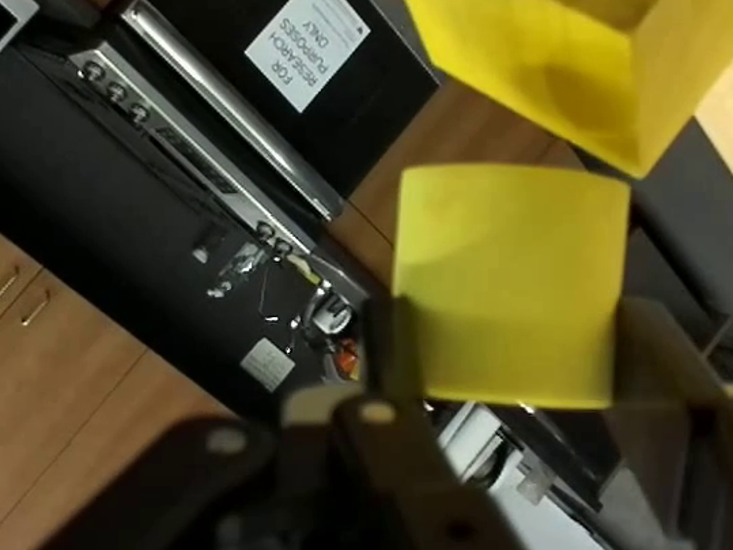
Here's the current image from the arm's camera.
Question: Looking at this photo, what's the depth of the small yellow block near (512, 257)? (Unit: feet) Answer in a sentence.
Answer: It's roughly 0.5 feet from the lens.

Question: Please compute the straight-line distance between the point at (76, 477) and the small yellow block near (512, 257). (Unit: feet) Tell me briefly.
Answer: approx 9.5 feet

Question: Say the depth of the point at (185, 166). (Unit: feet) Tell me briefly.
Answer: Estimated at 8.2 feet.

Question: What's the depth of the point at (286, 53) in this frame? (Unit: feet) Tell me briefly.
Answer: 8.1 feet from the camera.

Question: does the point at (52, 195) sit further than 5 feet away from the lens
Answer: Yes.

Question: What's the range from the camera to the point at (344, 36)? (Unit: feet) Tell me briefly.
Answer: 8.4 feet or so.

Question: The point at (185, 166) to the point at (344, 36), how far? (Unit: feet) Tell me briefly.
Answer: approx 1.8 feet

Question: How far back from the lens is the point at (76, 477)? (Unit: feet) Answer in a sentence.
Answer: That's 9.4 feet.

